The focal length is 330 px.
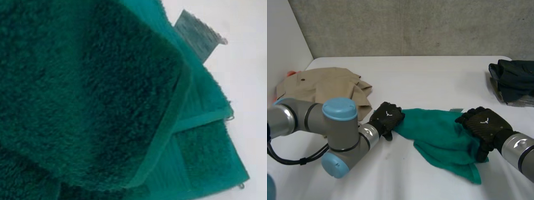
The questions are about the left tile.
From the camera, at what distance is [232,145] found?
0.26 m

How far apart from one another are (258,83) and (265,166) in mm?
114

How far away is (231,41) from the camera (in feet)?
1.29

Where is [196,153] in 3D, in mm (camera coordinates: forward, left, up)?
(232, -45, -38)

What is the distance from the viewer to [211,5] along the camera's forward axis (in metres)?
0.42

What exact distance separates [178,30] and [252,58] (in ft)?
0.48

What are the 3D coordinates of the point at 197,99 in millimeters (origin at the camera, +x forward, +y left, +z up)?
(239, -47, 0)

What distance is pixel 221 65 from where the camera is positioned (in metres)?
0.34

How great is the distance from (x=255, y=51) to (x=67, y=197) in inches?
12.67

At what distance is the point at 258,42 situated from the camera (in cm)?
43.3

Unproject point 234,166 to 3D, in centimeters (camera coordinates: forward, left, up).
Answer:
(24.8, -7.5, -5.0)

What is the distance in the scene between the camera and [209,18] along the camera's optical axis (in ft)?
1.30

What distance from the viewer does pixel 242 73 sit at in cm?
35.9

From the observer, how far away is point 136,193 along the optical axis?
0.647 feet

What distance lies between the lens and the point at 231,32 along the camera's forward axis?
40.5 cm
